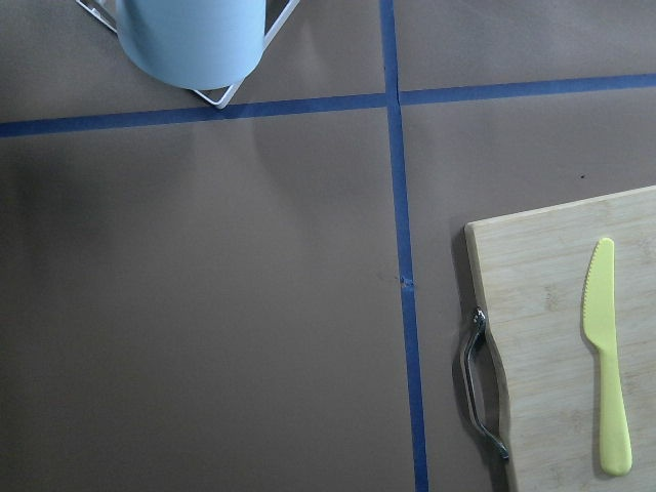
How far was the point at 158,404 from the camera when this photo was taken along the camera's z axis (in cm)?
34.4

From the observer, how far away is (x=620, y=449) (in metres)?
0.344

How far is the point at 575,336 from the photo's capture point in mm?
342

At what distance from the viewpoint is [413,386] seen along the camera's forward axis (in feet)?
1.160

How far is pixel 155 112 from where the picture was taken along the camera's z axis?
33.5 centimetres

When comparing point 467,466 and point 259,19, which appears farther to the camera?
point 467,466

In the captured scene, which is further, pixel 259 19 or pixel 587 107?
pixel 587 107

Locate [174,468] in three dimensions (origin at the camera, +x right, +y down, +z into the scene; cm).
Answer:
(-11.2, 16.1, 34.7)

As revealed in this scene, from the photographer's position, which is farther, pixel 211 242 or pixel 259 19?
pixel 211 242

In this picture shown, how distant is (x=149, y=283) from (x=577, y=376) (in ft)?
1.035

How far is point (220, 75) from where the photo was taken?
23.7 centimetres

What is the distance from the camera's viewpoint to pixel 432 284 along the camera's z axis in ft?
1.148

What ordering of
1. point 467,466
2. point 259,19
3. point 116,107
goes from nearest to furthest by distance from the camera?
point 259,19 < point 116,107 < point 467,466

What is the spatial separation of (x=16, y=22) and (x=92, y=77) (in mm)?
64

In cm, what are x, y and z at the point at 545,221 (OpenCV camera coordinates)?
(15.4, -1.9, 33.8)

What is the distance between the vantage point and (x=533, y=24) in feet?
1.128

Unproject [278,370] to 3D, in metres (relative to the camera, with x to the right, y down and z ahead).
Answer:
(-0.037, 0.089, 0.348)

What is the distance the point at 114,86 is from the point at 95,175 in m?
0.064

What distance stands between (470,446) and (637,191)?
0.223 m

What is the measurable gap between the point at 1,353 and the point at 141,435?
115 millimetres

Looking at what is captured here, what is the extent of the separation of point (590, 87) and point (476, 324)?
193 mm

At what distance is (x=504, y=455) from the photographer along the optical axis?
1.148 ft

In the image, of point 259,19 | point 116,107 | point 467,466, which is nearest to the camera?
point 259,19
